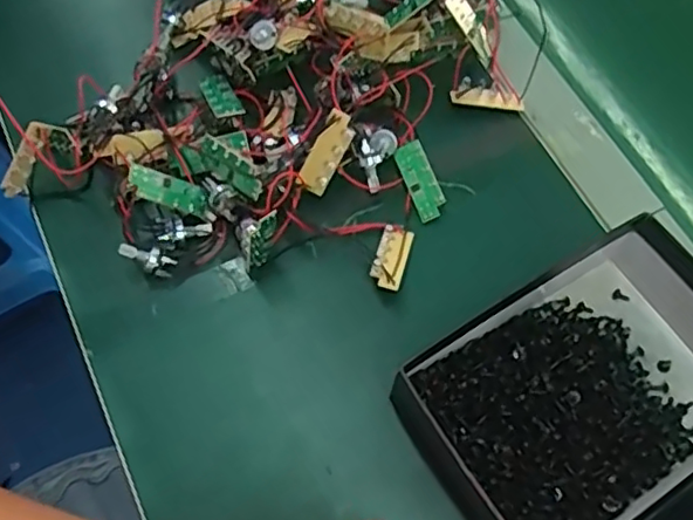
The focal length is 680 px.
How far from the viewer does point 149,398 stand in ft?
1.184

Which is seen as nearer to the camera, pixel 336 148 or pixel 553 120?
pixel 336 148

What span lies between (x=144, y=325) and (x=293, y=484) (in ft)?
0.385

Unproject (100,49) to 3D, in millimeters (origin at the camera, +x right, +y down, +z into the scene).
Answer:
(-169, -144, 468)

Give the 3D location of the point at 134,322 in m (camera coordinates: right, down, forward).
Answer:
(-0.116, 0.034, 0.373)

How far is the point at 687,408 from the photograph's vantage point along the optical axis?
0.356 metres

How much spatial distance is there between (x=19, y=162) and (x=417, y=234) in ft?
0.745

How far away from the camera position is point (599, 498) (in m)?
0.324

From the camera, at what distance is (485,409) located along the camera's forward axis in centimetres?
34.2

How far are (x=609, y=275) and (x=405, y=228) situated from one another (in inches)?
4.69

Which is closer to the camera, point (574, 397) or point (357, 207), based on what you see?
point (574, 397)

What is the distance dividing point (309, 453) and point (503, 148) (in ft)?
0.711

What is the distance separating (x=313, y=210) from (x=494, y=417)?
152mm

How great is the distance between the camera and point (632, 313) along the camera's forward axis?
1.241ft

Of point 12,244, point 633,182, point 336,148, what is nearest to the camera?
point 336,148

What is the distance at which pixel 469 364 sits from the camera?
0.352 metres

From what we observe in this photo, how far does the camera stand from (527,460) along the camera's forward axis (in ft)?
1.087

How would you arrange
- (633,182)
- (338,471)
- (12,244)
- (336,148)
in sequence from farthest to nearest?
(12,244)
(633,182)
(336,148)
(338,471)

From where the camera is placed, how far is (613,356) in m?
0.363

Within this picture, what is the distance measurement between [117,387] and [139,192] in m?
0.104

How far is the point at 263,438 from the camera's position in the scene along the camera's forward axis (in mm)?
353

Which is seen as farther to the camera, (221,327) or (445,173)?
(445,173)

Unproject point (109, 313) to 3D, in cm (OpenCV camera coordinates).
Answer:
(-13.0, 2.9, 37.5)
